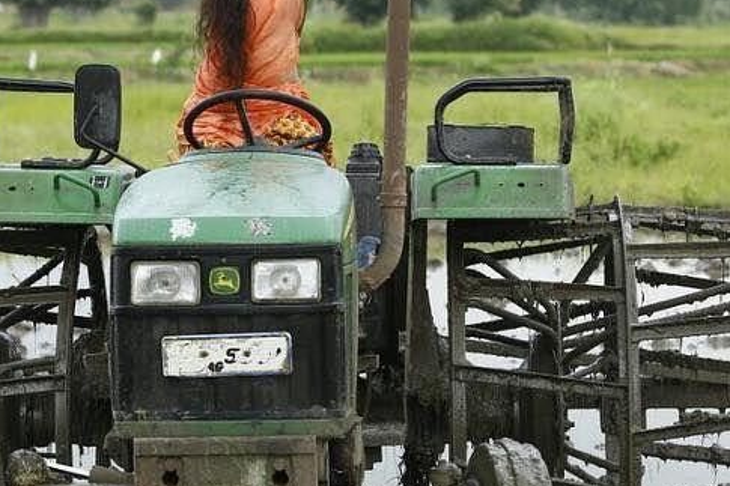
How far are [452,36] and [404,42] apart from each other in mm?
56455

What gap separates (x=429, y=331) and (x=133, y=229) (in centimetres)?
191

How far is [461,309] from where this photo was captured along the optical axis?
749 centimetres

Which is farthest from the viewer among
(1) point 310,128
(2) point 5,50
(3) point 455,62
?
(2) point 5,50

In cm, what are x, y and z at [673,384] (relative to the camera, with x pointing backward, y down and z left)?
(-826, 54, -118)

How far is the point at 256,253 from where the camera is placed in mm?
5878

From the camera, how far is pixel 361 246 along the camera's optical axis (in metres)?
6.49

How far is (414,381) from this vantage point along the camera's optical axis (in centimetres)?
756

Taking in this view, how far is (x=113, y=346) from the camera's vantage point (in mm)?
5949

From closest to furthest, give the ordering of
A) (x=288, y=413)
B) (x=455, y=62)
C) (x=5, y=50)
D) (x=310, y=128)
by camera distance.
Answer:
(x=288, y=413)
(x=310, y=128)
(x=455, y=62)
(x=5, y=50)

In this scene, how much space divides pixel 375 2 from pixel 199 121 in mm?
72620

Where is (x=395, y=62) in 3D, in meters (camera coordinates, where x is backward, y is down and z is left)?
(-6.24, -0.53, -0.09)

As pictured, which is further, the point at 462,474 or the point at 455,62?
the point at 455,62

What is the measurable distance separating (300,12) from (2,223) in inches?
49.3

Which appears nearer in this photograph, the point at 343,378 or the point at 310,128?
the point at 343,378

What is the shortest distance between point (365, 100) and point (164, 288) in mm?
25334

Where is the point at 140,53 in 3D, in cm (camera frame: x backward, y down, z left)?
(-5507, -497, 587)

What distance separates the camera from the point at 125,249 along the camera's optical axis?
590 centimetres

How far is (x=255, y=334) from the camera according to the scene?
5929 mm

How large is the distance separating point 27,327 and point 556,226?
4.59 meters

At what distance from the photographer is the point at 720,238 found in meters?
8.63

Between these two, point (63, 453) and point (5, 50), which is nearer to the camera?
point (63, 453)

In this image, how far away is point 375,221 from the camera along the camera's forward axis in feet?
21.5
